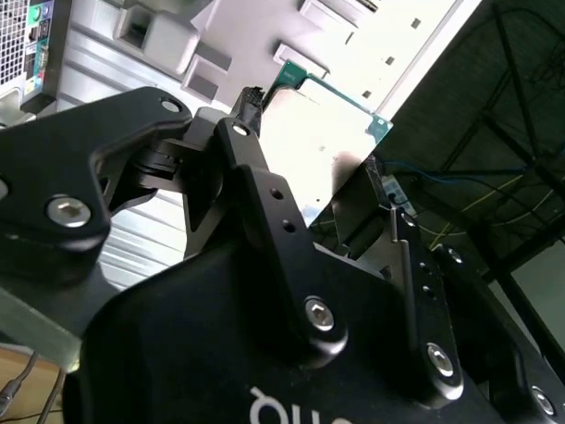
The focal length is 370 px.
[request] How far does the camera sit from pixel (30, 152)? No need to be exact.
[reply] Approx. 0.07 m
[request] Give me the range from the camera to pixel (459, 336). No need to be exact.
[reply] Approx. 0.11 m
[request] ok so pixel (161, 279) and pixel (524, 312), which one is further away from the camera in this shot
[reply] Pixel (524, 312)
